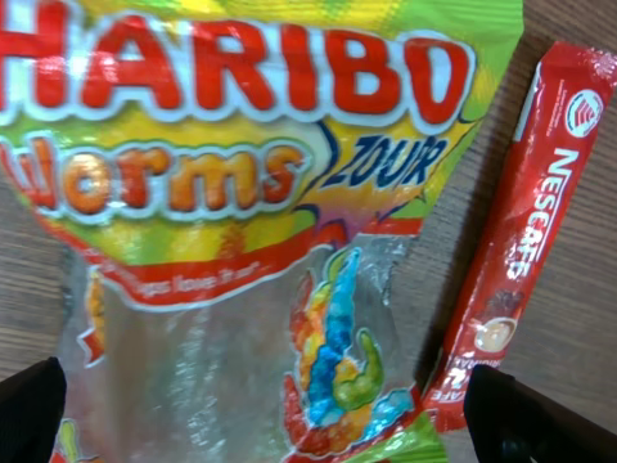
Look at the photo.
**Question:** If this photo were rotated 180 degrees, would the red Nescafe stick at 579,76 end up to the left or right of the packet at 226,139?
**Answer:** Left

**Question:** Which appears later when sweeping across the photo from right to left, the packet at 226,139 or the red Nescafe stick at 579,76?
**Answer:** The packet

